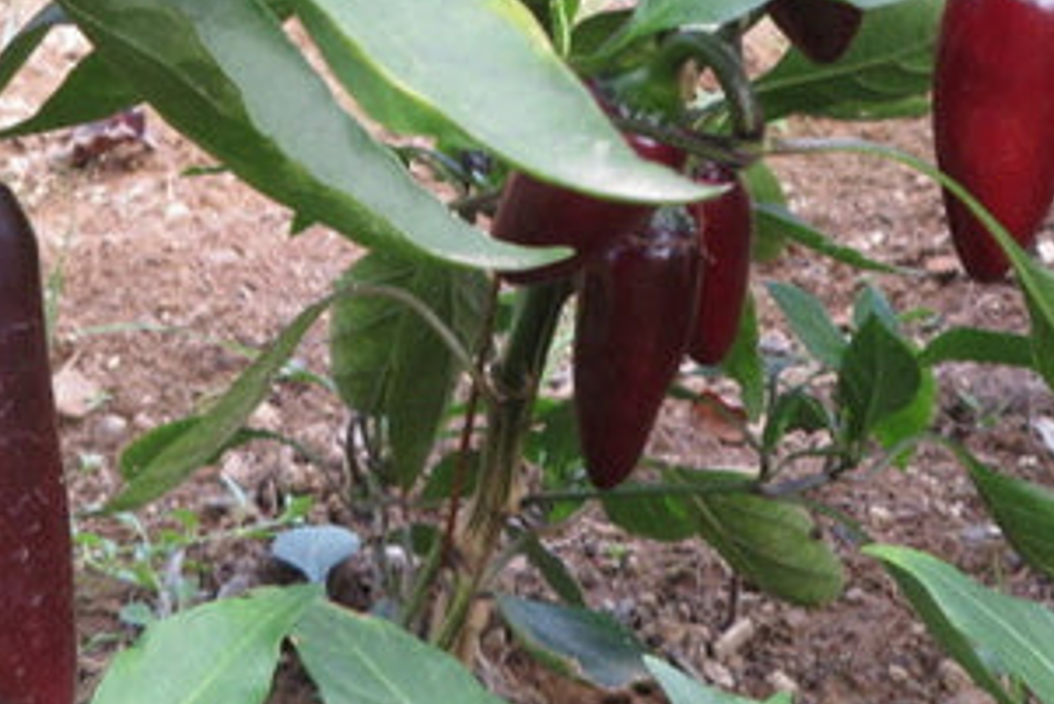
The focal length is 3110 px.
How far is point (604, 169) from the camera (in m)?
0.321
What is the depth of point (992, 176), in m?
0.532
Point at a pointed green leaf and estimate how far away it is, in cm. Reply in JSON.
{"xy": [225, 75], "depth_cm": 37.9}
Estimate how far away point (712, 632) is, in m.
0.690
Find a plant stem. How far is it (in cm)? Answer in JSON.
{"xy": [498, 457], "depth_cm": 58.1}
